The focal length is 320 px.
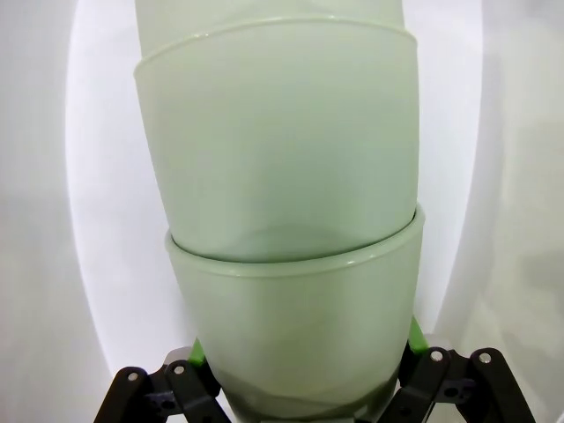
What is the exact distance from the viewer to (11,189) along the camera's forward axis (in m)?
0.173

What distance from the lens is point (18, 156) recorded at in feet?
0.549
